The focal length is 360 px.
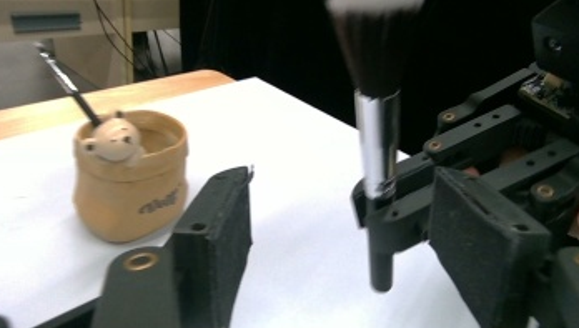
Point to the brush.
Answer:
(378, 140)

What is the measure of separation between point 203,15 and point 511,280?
1.507 m

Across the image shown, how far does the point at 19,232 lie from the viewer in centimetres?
27.5

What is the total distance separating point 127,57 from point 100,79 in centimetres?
24.9

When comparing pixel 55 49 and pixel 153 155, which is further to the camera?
pixel 55 49

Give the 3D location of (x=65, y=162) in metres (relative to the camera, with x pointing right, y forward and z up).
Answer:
(-0.212, 0.350, 0.001)

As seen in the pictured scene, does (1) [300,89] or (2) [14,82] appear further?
(2) [14,82]

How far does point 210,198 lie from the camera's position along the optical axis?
0.090 meters

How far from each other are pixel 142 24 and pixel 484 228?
5.666 feet

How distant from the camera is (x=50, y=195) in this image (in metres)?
0.311

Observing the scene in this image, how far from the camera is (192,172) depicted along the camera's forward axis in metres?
0.374

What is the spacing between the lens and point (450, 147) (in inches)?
6.83

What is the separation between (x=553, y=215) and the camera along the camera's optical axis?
0.137 meters

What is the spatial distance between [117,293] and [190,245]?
16mm

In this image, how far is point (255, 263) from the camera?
0.957 ft

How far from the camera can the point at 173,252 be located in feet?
0.247

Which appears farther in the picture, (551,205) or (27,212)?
(27,212)

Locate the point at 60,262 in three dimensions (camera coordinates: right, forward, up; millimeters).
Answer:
(-162, 260, -70)
